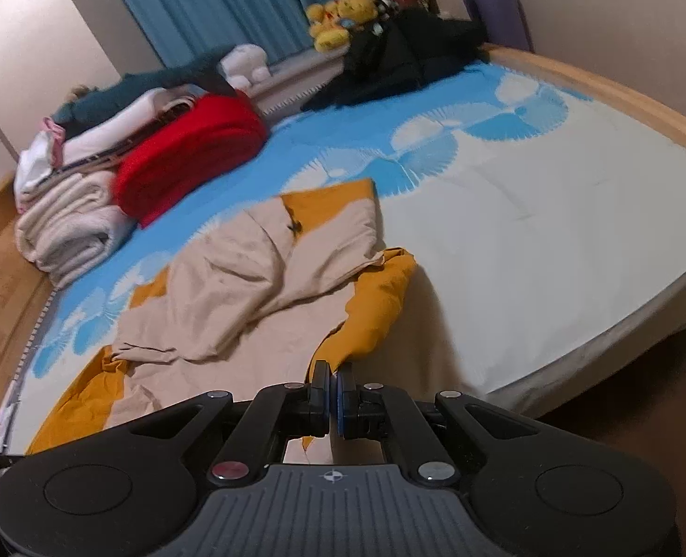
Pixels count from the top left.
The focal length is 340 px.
camera-to-red blanket located at x=188, y=155 distance (centimetres):
100
the point at x=475, y=498 or the point at x=576, y=359 in front:
point at x=475, y=498
camera depth of the point at x=296, y=59 (centimetres):
157
